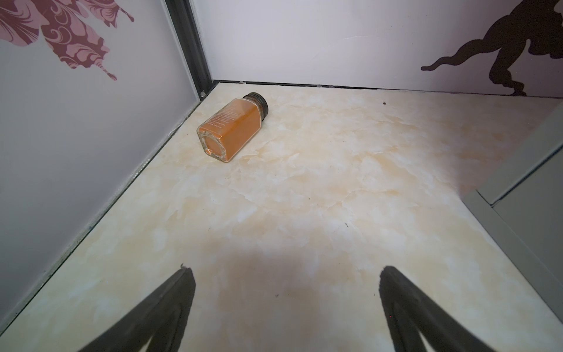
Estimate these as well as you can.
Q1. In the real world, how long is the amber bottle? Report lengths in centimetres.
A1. 11.2 centimetres

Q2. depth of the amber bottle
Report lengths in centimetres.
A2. 24.7 centimetres

